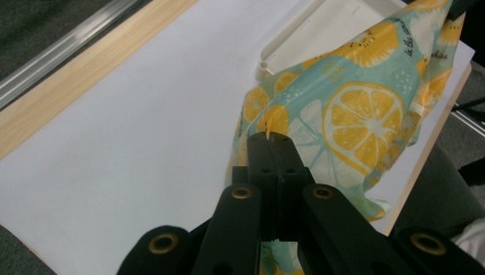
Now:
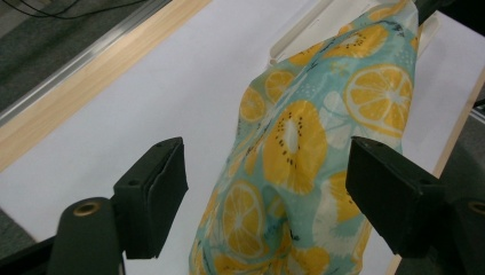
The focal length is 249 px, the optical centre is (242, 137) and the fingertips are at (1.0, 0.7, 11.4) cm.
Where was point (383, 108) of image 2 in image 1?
[359, 138]
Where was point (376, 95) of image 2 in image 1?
[357, 121]
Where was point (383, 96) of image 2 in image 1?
[363, 124]
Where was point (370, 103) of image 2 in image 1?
[347, 128]
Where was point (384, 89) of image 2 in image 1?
[367, 116]
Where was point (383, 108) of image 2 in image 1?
[359, 138]
